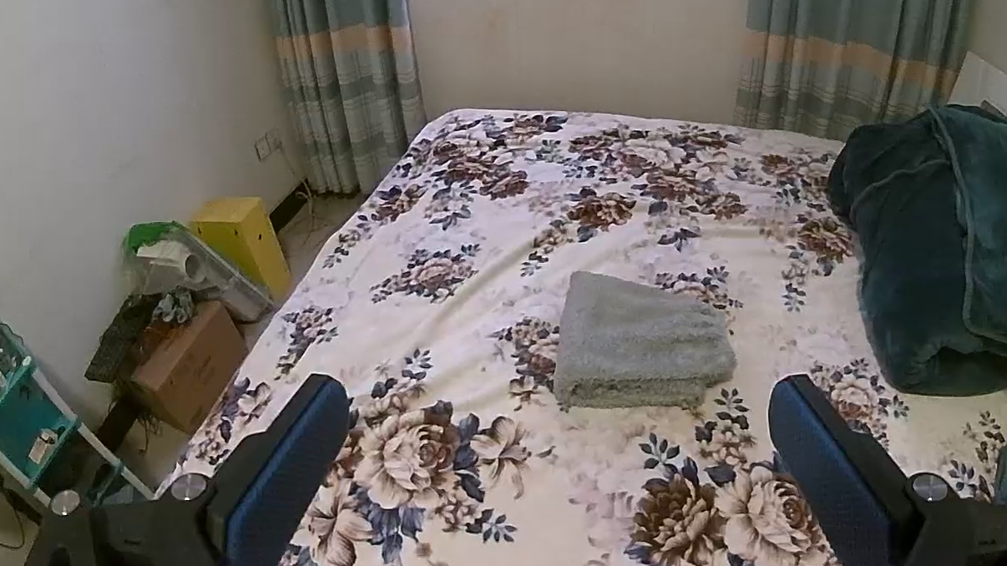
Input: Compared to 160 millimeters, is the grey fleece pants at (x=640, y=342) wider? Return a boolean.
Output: True
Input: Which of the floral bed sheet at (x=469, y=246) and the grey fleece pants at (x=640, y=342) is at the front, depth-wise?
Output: grey fleece pants
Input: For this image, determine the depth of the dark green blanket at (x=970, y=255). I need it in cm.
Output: 71.8
